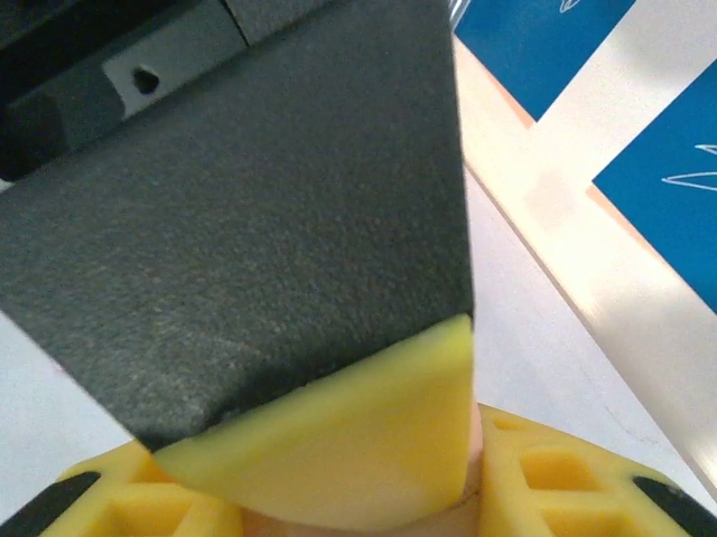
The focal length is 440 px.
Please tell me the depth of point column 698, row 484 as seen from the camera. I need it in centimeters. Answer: 49
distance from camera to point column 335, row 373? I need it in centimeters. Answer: 5
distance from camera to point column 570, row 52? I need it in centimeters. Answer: 60
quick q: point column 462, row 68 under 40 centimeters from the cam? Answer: no
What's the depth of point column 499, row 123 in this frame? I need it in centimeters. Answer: 70
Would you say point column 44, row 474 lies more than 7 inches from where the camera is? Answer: yes
